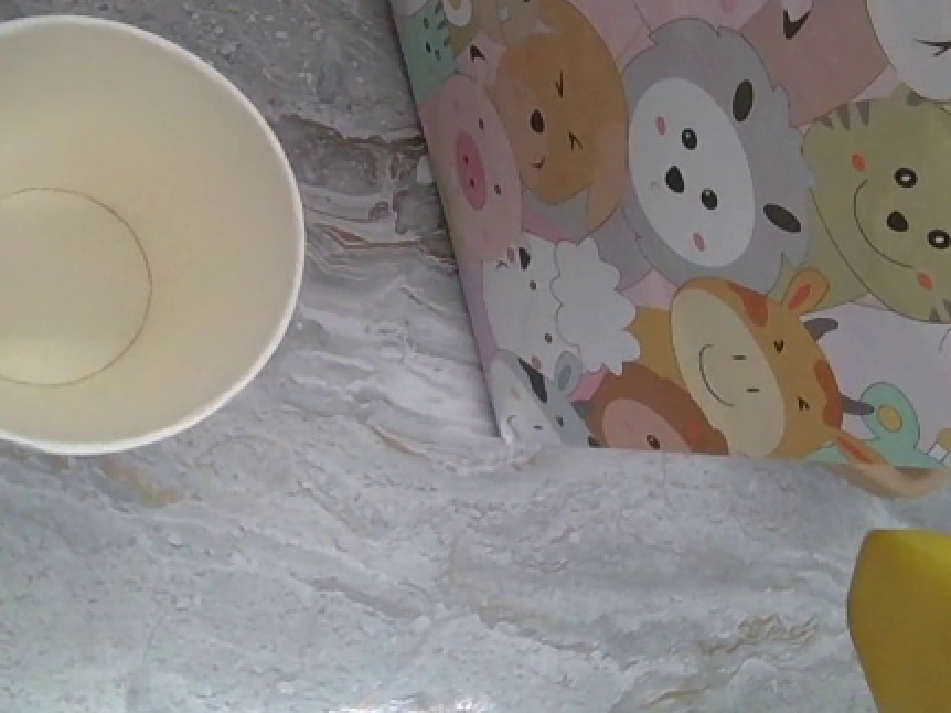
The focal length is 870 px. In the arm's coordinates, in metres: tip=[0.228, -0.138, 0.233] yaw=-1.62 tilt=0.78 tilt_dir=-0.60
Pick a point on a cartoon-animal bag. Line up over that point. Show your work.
Cartoon-animal bag: at (746, 14)
Spot straight below the gripper: (108, 480)
Error right in the image ≈ 0.112 m
Error up in the image ≈ 0.112 m
Image right, in the arm's axes = (cos(yaw), sin(yaw)) = (cos(-1.62), sin(-1.62)) = (-0.049, -0.999)
Image up, in the arm's axes = (-sin(yaw), cos(yaw)) = (0.999, -0.049)
Move = error right × image right + error up × image up = 0.112 × (-0.049, -0.999) + 0.112 × (0.999, -0.049) = (0.106, -0.117) m
Target = tip + move = (0.228, -0.138) + (0.106, -0.117) = (0.334, -0.255) m
Length of the move = √(0.106² + (-0.117)²) = 0.158 m
Already lined up (within 0.02 m)? 0.158 ≥ 0.02, so no
